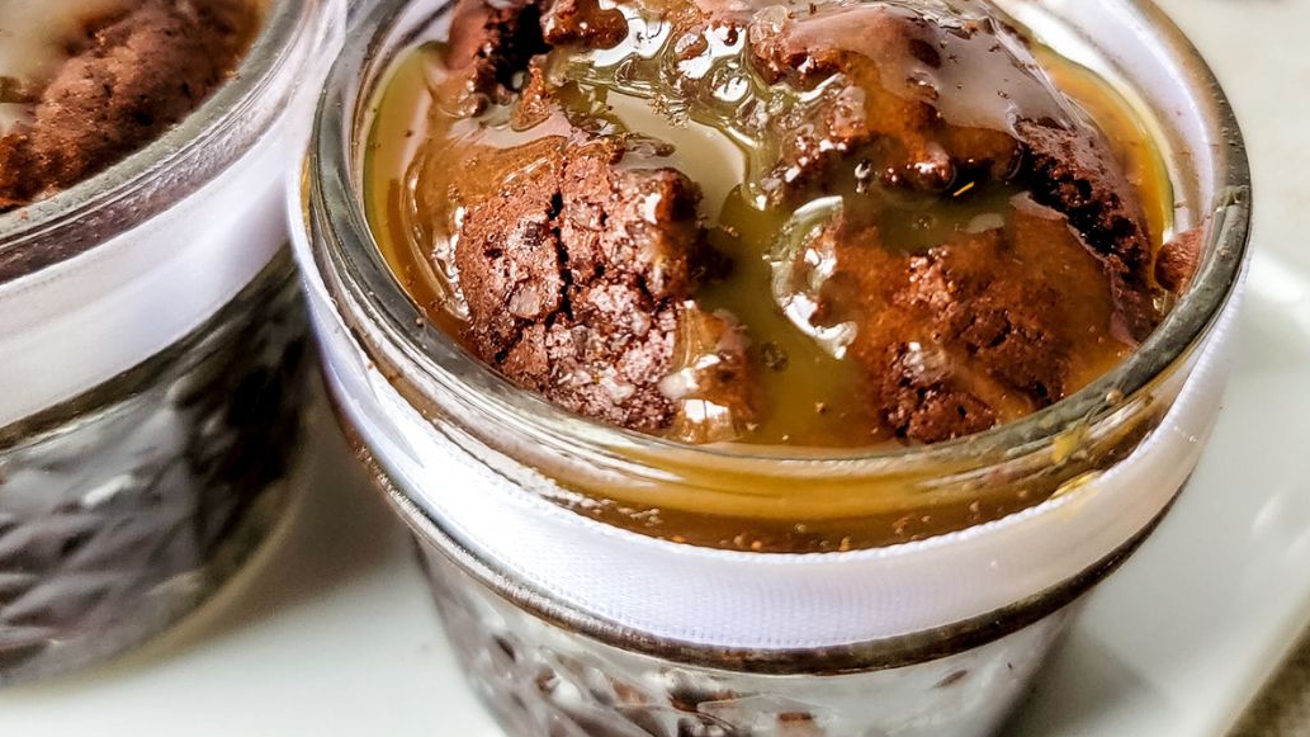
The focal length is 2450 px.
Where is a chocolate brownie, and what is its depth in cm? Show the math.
Pixel: (762, 189)
Opposite edges: (379, 122), (1183, 274)
Apparent size = sqrt((1183 - 379)**2 + (274 - 122)**2) = 818 px
Actual size ~ 6.3 cm
Depth = focal length * actual size / apparent size = 2450 * 6.3 / 818 = 18.9 cm
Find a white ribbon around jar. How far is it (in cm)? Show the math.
Pixel: (765, 579)
Opposite edges: (407, 497), (1122, 546)
Apparent size = sqrt((1122 - 407)**2 + (546 - 497)**2) = 717 px
Actual size ~ 5.2 cm
Depth = focal length * actual size / apparent size = 2450 * 5.2 / 717 = 17.8 cm
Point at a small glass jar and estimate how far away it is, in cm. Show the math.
Pixel: (765, 548)
Opposite edges: (457, 646), (1244, 183)
Apparent size = sqrt((1244 - 457)**2 + (646 - 183)**2) = 913 px
Actual size ~ 6.8 cm
Depth = focal length * actual size / apparent size = 2450 * 6.8 / 913 = 18.2 cm
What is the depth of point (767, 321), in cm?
18.1
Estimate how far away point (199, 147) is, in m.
0.192
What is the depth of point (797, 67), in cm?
19.1
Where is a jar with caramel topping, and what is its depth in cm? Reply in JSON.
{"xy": [765, 321], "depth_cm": 18.0}
